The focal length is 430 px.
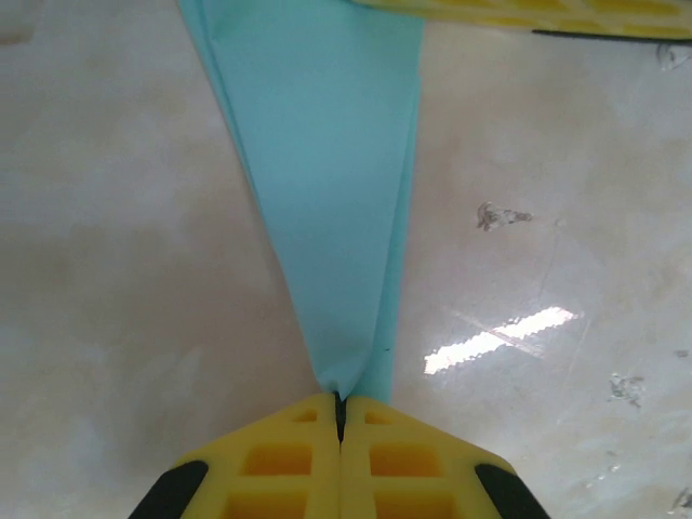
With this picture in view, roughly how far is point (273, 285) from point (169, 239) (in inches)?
0.98

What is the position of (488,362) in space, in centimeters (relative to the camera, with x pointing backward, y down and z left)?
(-10.1, 2.4, -3.6)

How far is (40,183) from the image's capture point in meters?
0.090

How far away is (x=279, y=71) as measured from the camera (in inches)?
3.45

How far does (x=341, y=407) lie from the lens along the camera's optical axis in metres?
0.085

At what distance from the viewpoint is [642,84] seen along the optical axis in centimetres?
9.3

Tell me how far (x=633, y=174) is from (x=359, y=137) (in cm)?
6.3

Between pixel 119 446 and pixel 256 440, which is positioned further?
pixel 119 446

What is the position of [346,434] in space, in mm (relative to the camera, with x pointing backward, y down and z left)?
(-73, 29, -1)

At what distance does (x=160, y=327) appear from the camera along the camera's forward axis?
96 millimetres

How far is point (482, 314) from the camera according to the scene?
99 millimetres

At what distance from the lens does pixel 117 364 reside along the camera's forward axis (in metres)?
0.097

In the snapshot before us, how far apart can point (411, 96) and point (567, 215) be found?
45 mm

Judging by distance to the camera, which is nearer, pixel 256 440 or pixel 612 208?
pixel 256 440

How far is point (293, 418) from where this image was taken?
7.9cm

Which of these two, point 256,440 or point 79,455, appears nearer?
point 256,440

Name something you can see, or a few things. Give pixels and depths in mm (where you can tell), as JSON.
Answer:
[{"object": "yellow strip", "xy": [540, 12]}, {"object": "table", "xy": [119, 238], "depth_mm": 92}, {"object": "turquoise paper", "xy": [324, 163], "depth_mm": 91}]

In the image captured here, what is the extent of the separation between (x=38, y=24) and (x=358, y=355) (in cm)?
9.6
